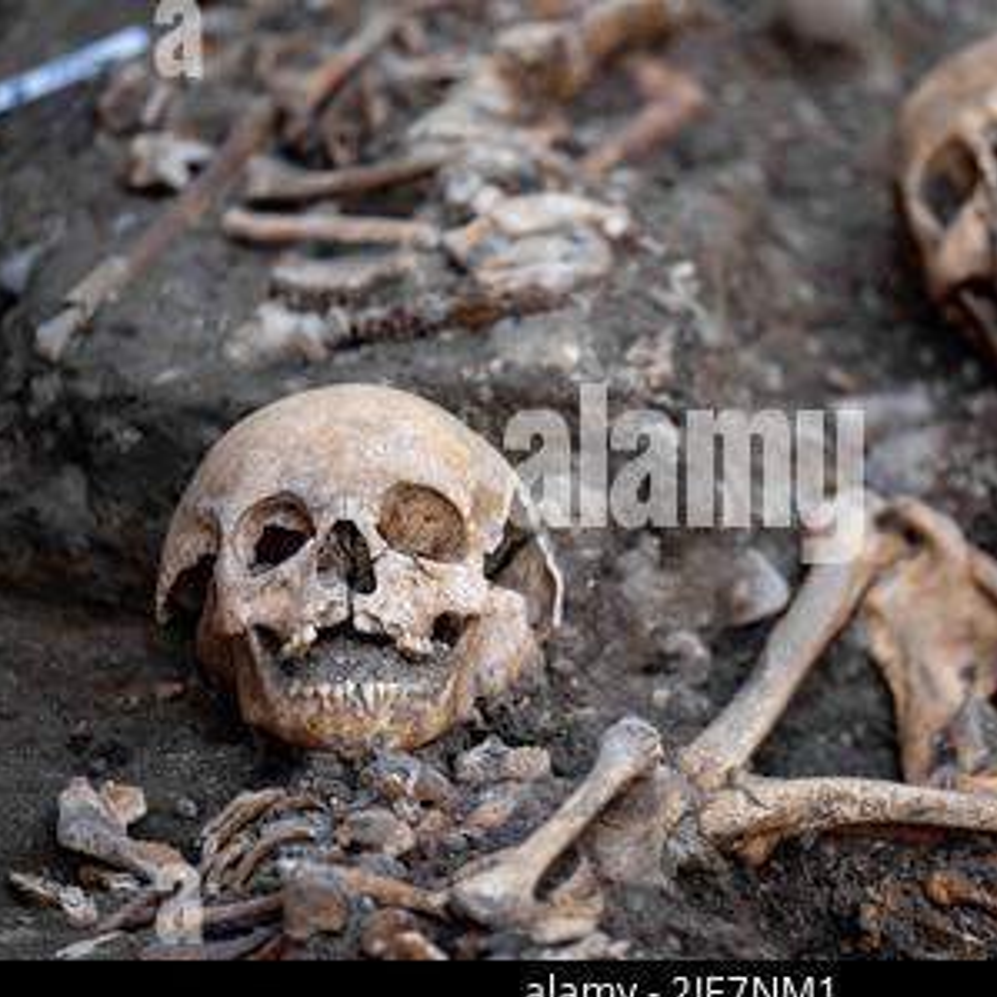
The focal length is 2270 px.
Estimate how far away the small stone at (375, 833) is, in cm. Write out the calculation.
Endpoints: (338, 825), (416, 841)
Real span ≈ 12.3 cm
Span in the image = √((416 − 338)² + (841 − 825)²) = 80 px
Distance = focal length × real span ÷ span in the image = 2270 × 12.3 ÷ 80 = 349.0 cm
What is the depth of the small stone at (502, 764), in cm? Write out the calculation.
Endpoints: (453, 763), (550, 757)
Real span ≈ 15.8 cm
Span in the image = √((550 − 453)² + (763 − 757)²) = 97 px
Distance = focal length × real span ÷ span in the image = 2270 × 15.8 ÷ 97 = 369.8 cm
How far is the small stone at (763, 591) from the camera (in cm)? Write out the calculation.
Endpoints: (751, 547), (751, 624)
Real span ≈ 14.5 cm
Span in the image = 624 − 547 = 77 px
Distance = focal length × real span ÷ span in the image = 2270 × 14.5 ÷ 77 = 427.5 cm
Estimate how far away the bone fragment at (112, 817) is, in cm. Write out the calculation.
Endpoints: (56, 807), (190, 865)
Real span ≈ 23.0 cm
Span in the image = √((190 − 56)² + (865 − 807)²) = 146 px
Distance = focal length × real span ÷ span in the image = 2270 × 23.0 ÷ 146 = 357.6 cm
